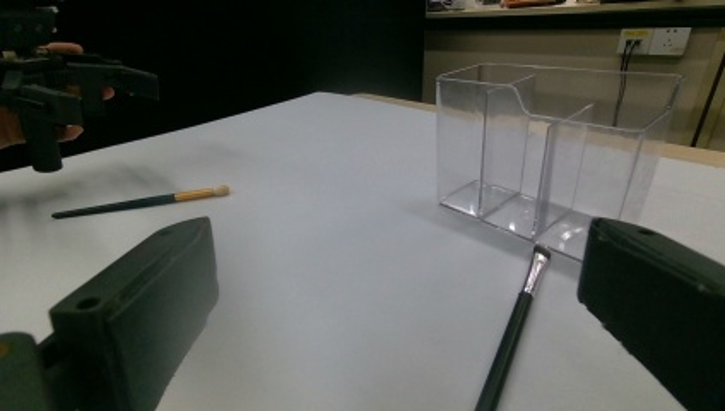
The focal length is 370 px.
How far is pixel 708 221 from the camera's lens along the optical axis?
247 mm

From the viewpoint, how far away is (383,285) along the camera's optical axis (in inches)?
8.75

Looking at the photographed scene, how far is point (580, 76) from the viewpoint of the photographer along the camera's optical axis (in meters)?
0.236

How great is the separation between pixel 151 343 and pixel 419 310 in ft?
0.522

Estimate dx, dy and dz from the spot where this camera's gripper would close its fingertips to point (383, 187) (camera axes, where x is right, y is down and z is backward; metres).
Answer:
(0.011, -0.022, -0.225)

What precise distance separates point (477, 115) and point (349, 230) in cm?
12.0

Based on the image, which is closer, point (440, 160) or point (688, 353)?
point (688, 353)

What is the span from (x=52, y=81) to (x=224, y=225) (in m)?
0.218

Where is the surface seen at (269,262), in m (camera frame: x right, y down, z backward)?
(-0.063, 0.039, -0.252)

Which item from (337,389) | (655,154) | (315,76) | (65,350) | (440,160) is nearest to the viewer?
(65,350)

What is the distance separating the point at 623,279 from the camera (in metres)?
0.078

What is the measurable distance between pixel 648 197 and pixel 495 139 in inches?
5.75

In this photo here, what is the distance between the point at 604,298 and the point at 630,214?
0.164 meters

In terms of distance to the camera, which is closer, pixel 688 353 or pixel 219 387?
pixel 688 353

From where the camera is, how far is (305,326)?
0.653 ft

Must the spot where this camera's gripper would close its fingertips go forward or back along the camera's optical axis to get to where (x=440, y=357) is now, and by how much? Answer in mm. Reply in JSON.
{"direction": "forward", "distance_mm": 62}

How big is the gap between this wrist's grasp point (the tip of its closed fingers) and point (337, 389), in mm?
94

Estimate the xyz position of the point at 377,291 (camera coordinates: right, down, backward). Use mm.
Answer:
(9, 51, -218)

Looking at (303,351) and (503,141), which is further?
(503,141)

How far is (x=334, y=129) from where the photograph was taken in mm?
506

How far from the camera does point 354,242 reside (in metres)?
0.265

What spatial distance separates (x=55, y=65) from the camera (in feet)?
1.107

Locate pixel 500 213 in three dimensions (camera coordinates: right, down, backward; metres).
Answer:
(0.095, 0.006, -0.255)

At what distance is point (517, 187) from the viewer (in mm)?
236

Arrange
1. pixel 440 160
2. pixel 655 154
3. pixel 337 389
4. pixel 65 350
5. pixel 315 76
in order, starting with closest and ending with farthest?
pixel 65 350 → pixel 337 389 → pixel 655 154 → pixel 440 160 → pixel 315 76

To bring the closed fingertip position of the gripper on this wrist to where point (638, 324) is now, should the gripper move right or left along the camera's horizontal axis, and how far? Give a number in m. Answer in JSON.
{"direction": "right", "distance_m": 0.048}
